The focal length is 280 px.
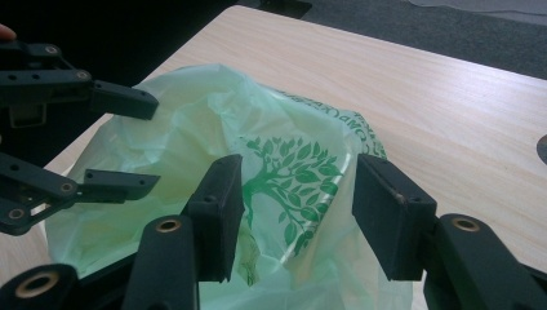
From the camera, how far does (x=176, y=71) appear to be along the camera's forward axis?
20.9 centimetres

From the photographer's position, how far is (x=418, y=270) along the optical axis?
0.249 ft

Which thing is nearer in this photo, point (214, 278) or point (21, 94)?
point (214, 278)

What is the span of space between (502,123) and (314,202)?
0.888 feet

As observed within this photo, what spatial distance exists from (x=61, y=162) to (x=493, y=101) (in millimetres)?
584

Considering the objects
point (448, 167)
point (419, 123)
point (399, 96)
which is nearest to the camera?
point (448, 167)

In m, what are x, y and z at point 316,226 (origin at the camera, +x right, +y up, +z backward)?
(0.021, -0.035, -0.137)

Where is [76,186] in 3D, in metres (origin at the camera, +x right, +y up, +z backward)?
(-0.099, -0.016, -0.140)

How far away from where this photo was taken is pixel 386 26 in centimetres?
136.3

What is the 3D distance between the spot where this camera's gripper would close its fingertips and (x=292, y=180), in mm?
46

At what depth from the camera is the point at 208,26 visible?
532 millimetres

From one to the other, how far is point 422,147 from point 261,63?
10.30 inches

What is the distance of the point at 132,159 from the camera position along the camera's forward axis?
195 millimetres

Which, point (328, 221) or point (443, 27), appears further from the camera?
point (443, 27)

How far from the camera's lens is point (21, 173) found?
0.126 m

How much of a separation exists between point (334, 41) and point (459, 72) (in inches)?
6.80

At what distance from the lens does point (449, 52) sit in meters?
1.186

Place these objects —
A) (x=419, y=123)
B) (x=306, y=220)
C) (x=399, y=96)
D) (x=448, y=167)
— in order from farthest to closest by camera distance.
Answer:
(x=399, y=96)
(x=419, y=123)
(x=448, y=167)
(x=306, y=220)

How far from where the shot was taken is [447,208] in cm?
25.9

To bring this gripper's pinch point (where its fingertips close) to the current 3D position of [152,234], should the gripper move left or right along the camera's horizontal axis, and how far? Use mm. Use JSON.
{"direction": "left", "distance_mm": 37}

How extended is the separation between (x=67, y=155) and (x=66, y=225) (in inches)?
12.43

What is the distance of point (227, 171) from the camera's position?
0.091m

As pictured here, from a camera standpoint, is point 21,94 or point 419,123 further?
point 419,123

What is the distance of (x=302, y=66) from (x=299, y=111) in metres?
0.258

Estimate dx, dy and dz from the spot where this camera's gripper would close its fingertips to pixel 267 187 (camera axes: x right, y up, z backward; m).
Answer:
(-0.012, -0.011, -0.037)

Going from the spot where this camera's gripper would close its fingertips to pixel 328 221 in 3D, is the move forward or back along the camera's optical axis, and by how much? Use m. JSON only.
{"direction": "forward", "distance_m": 0.031}

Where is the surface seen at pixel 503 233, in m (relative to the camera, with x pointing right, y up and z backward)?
(0.197, -0.066, -0.238)
